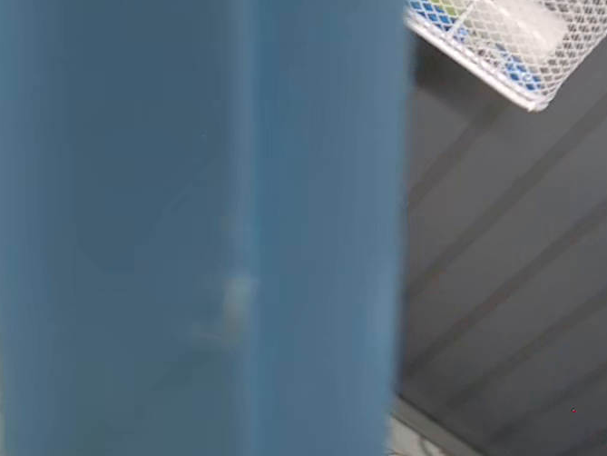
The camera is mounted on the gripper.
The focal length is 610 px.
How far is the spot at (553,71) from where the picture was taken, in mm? ~319 mm
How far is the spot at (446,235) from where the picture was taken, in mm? ~545 mm
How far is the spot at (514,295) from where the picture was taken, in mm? ~561 mm
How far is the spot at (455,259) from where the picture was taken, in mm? ~557 mm
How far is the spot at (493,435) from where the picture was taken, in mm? ~673 mm
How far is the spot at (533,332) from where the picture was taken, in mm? ~580 mm
